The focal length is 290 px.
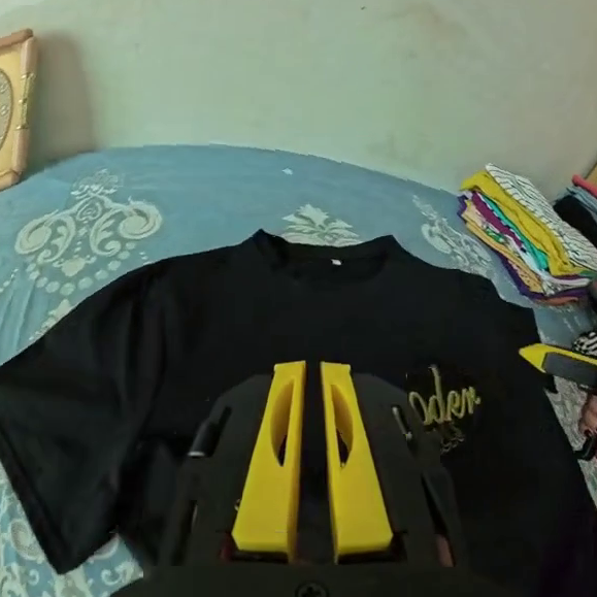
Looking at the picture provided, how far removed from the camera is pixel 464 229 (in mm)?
851

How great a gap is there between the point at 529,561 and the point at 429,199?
39.63 inches

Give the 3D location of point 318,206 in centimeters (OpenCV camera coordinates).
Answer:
(4.1, -20.3, 63.5)

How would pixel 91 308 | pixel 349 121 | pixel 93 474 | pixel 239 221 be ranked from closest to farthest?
1. pixel 93 474
2. pixel 91 308
3. pixel 239 221
4. pixel 349 121

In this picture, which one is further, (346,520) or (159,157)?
(159,157)

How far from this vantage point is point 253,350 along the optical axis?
33.8cm

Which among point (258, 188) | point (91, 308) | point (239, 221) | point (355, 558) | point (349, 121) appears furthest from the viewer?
point (349, 121)

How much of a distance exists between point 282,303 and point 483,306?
44.6 cm

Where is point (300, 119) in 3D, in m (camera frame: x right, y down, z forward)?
(0.000, -0.527, 0.781)

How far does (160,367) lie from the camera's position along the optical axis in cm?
28.8

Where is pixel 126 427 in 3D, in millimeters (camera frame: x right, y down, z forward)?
(-174, 117, 238)

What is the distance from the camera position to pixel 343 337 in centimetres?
39.2

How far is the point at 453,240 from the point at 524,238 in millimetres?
217

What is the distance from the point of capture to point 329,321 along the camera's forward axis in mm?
406

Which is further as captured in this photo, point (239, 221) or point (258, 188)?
point (258, 188)

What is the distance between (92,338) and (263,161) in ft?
2.026

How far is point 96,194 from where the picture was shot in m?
0.506

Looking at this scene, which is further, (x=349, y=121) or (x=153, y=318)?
(x=349, y=121)

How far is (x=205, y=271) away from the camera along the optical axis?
40.0 centimetres

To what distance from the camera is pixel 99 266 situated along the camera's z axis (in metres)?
0.381

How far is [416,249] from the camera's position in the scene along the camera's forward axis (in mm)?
642

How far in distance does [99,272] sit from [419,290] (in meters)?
0.539

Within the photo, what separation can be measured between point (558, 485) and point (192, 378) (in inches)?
23.57
